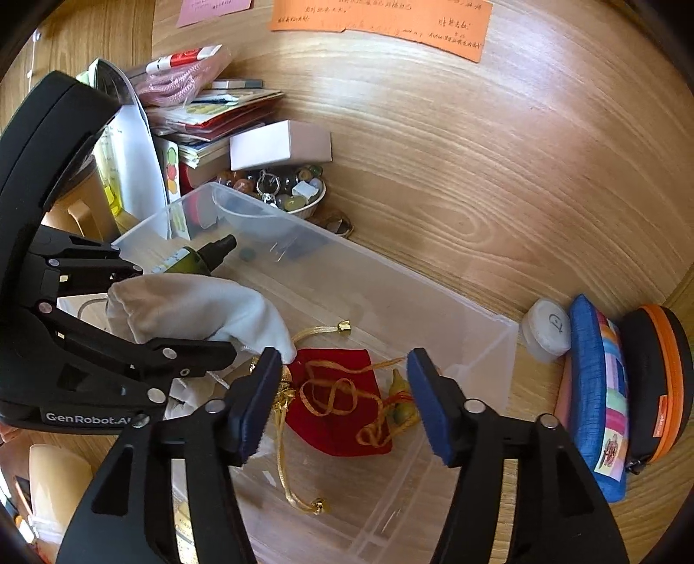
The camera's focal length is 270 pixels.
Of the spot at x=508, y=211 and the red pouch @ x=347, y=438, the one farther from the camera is the spot at x=508, y=211.
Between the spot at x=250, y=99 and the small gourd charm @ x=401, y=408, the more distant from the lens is the spot at x=250, y=99.
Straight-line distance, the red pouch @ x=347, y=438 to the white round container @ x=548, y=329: 215 mm.
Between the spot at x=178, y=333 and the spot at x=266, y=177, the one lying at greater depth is the spot at x=266, y=177.
